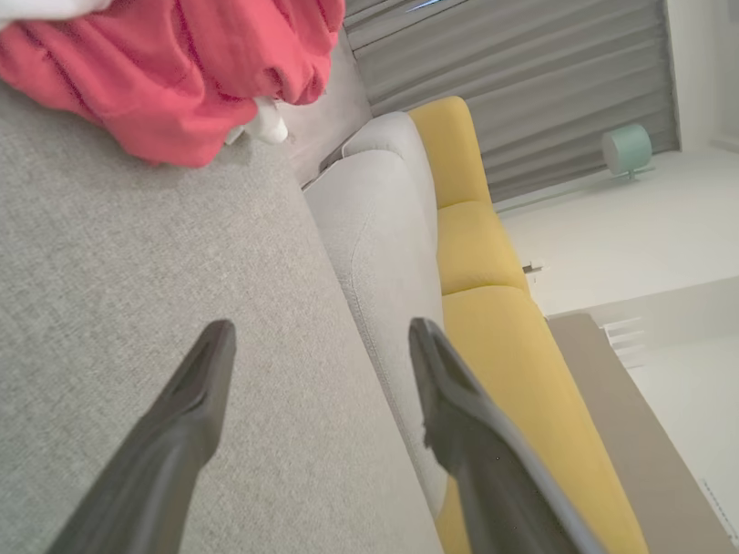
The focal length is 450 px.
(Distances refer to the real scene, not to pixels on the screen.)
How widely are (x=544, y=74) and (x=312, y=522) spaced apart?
12.255 feet

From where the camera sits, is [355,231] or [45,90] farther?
[355,231]

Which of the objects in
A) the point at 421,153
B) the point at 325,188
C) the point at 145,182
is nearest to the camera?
the point at 145,182

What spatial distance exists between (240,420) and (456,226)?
2.33 metres

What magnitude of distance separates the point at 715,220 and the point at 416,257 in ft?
6.64

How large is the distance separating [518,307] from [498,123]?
2.36 meters

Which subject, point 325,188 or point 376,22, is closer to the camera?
point 325,188

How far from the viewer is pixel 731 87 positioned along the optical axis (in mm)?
3151

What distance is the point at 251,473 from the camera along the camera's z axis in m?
0.20

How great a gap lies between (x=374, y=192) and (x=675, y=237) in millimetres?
1946

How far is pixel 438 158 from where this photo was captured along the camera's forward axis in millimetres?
2798

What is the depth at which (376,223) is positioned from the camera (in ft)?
2.80

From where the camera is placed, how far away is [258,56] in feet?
0.57

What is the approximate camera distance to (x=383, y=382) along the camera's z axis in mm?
687

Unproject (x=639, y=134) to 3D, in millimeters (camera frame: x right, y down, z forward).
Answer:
(1687, -895, 3008)

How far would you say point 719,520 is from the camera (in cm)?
105.3

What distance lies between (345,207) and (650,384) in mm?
1607

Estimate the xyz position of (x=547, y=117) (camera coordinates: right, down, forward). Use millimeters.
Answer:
(1299, -1177, 3488)

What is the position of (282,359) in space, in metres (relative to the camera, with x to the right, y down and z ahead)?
(-0.051, 0.049, 0.257)

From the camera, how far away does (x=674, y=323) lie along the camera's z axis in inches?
77.34

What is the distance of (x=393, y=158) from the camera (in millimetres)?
1477

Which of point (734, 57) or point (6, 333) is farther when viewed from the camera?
point (734, 57)

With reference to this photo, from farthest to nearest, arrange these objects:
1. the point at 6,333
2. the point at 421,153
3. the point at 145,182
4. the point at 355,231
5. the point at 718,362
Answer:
the point at 421,153, the point at 718,362, the point at 355,231, the point at 145,182, the point at 6,333
